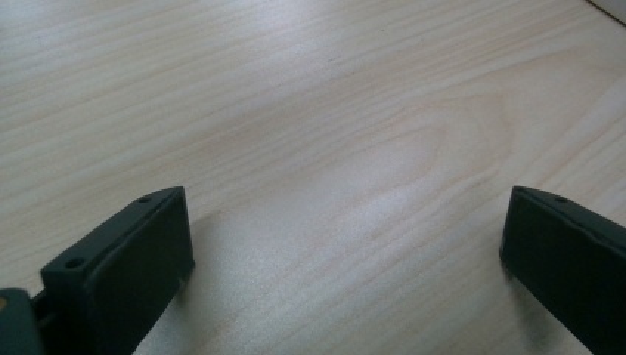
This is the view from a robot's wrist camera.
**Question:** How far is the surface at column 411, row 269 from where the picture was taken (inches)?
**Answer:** 4.9 in.

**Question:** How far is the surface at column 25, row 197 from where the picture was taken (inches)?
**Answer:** 5.2 in.

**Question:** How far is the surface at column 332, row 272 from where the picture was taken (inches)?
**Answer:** 4.8 in.

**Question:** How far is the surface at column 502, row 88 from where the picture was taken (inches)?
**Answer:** 6.5 in.

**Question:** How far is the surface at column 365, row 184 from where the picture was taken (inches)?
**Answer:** 5.5 in.

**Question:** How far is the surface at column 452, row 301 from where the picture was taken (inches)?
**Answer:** 4.7 in.

